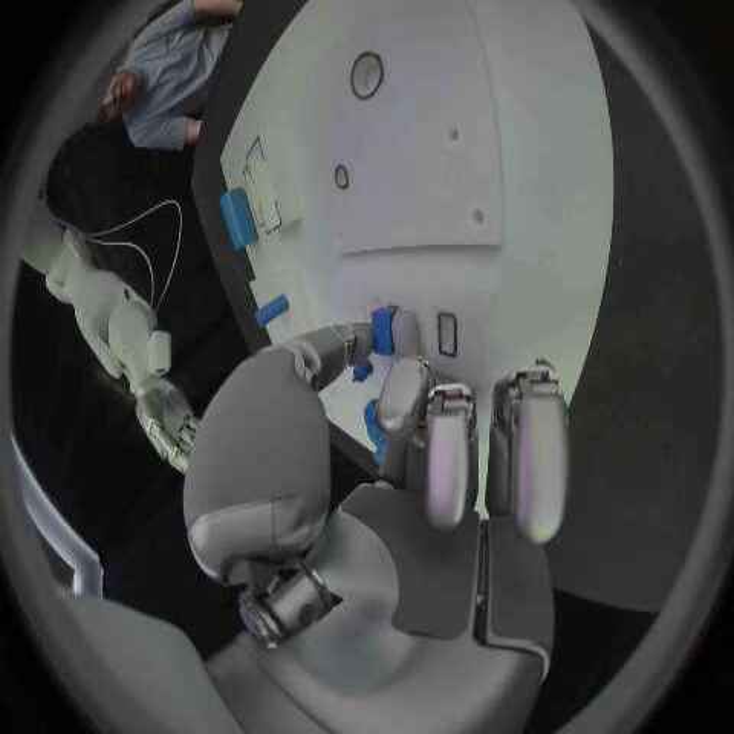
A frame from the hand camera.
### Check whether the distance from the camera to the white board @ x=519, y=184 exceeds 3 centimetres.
yes

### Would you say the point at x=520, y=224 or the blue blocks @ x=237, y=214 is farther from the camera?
the blue blocks @ x=237, y=214

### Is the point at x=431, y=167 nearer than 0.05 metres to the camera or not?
no

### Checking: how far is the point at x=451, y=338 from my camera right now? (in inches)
4.5 inches

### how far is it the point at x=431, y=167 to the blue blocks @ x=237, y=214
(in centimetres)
22.6 centimetres

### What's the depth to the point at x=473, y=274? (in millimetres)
92 millimetres

